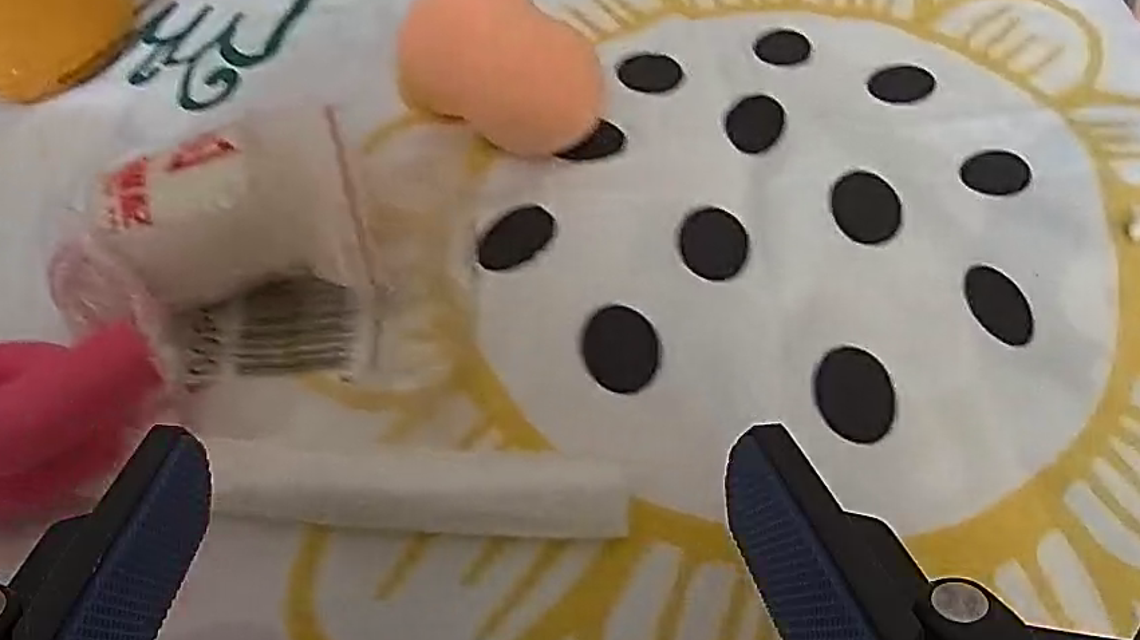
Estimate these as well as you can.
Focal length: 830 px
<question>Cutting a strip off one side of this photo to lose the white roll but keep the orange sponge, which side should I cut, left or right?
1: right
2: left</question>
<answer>2</answer>
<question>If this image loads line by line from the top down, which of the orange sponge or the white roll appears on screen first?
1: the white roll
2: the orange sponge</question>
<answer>2</answer>
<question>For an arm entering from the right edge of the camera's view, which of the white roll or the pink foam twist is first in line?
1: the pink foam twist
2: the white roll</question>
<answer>2</answer>
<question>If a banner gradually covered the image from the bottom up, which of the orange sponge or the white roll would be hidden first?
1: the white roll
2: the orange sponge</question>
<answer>1</answer>
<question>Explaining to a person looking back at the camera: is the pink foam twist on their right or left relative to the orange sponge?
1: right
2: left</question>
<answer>1</answer>
